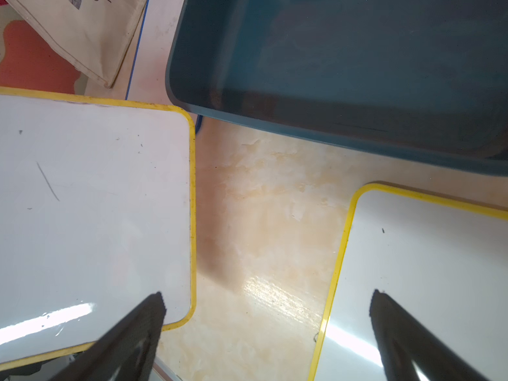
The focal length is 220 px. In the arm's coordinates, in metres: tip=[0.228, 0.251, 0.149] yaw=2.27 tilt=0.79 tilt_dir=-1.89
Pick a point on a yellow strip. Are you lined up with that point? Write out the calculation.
Yellow strip: pixel (503, 214)
Where the gripper would land if it went straight down: (329, 266)
Offset right in the picture ≈ 0.128 m
Offset up in the picture ≈ 0.044 m
Picture right, in the arm's axes = (cos(yaw), sin(yaw)) = (cos(2.27), sin(2.27)) = (-0.644, 0.765)
Picture up, in the arm's axes = (-sin(yaw), cos(yaw)) = (-0.765, -0.644)
Move = offset right × picture right + offset up × picture up = 0.128 × (-0.644, 0.765) + 0.044 × (-0.765, -0.644) = (-0.116, 0.070) m
New position = tip + move = (0.228, 0.251) + (-0.116, 0.070) = (0.112, 0.321) m
Length of the move = √((-0.116)² + 0.070²) = 0.135 m
Lined up (within 0.02 m)? 0.135 ≥ 0.02, so no
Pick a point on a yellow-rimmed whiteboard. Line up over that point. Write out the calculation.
Yellow-rimmed whiteboard: pixel (73, 171)
Where the gripper would land if it went straight down: (329, 266)
Offset right in the picture ≈ -0.169 m
Offset up in the picture ≈ 0.074 m
Picture right, in the arm's axes = (cos(yaw), sin(yaw)) = (cos(2.27), sin(2.27)) = (-0.644, 0.765)
Picture up, in the arm's axes = (-sin(yaw), cos(yaw)) = (-0.765, -0.644)
Move = offset right × picture right + offset up × picture up = -0.169 × (-0.644, 0.765) + 0.074 × (-0.765, -0.644) = (0.052, -0.177) m
New position = tip + move = (0.228, 0.251) + (0.052, -0.177) = (0.280, 0.074) m
Length of the move = √(0.052² + (-0.177)²) = 0.184 m
Already lined up (within 0.02 m)? 0.184 ≥ 0.02, so no
